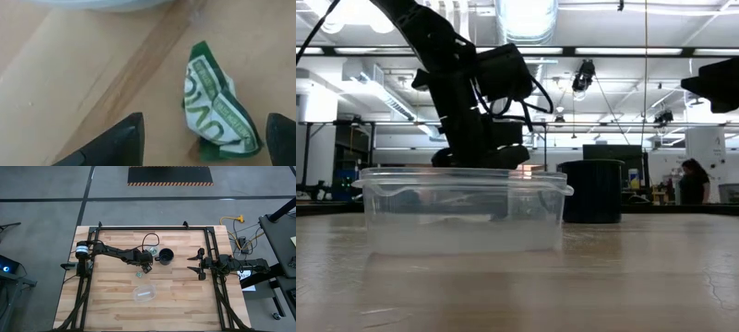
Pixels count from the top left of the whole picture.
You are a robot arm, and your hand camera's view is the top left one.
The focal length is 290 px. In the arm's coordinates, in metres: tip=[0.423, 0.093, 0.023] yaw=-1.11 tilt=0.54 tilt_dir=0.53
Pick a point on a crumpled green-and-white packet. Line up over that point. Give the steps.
Crumpled green-and-white packet: at (218, 113)
Going straight down, the gripper lands at: (206, 125)
Gap right in the image ≈ 0.006 m
Gap up in the image ≈ 0.005 m
Image right, in the arm's axes = (cos(yaw), sin(yaw)) = (cos(-1.11), sin(-1.11)) = (0.445, -0.896)
Image up, in the arm's axes = (-sin(yaw), cos(yaw)) = (0.896, 0.445)
Move = gap right * image right + gap up * image up = 0.006 * (0.445, -0.896) + 0.005 * (0.896, 0.445) = (0.007, -0.003) m
New position = tip + move = (0.423, 0.093) + (0.007, -0.003) = (0.430, 0.090) m
Distance to move = sqrt(0.007^2 + (-0.003)^2) = 0.008 m
Lined up before the move (within 0.02 m)? 0.008 < 0.02, so yes
